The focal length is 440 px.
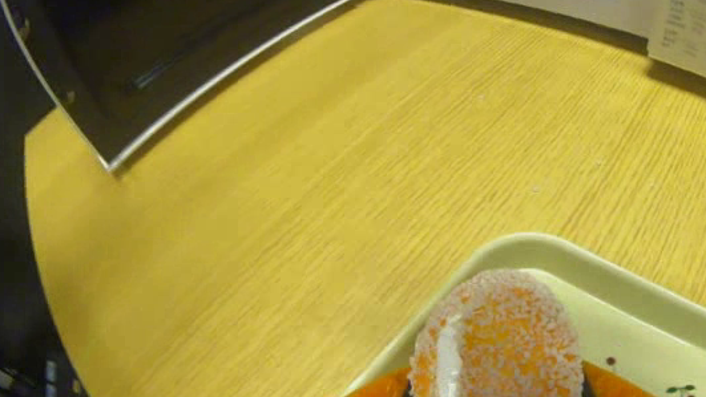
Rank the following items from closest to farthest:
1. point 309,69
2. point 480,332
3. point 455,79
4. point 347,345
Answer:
point 480,332
point 347,345
point 455,79
point 309,69

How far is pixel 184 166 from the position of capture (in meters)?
0.33

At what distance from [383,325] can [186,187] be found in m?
0.19

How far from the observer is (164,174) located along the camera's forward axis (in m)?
0.33

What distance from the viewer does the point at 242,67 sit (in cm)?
39.3

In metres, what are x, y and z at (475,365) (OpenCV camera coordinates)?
(0.030, 0.052, 0.103)

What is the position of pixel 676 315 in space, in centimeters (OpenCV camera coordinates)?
(13.1, 5.9, 13.4)

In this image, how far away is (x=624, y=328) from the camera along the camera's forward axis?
151 mm

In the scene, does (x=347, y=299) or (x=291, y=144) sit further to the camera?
(x=291, y=144)

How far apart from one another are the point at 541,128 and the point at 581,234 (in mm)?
90

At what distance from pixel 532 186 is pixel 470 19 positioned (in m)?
0.22

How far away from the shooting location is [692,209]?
17.5cm

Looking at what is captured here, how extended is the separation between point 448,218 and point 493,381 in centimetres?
13.0

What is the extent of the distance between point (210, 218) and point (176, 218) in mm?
34

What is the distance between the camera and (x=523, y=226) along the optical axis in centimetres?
20.4

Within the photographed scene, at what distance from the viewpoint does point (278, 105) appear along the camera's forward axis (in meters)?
0.33

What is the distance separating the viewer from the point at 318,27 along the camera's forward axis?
0.41 m

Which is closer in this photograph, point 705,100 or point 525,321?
point 525,321

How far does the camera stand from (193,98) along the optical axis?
37.1 cm

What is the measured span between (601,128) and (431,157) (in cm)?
11.1

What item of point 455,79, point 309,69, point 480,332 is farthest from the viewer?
point 309,69

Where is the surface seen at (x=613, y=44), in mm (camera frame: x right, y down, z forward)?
(201, -147, 277)
